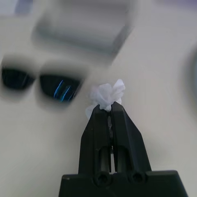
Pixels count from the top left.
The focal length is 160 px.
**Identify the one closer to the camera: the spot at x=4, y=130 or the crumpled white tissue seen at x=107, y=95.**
crumpled white tissue seen at x=107, y=95

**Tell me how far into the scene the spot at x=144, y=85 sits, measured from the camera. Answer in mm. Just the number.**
213

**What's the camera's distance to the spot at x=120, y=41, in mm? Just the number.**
253

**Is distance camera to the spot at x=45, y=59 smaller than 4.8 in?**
Nope.

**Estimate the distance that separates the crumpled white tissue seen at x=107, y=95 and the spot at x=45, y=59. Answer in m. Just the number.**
0.165

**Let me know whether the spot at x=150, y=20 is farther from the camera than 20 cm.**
Yep.

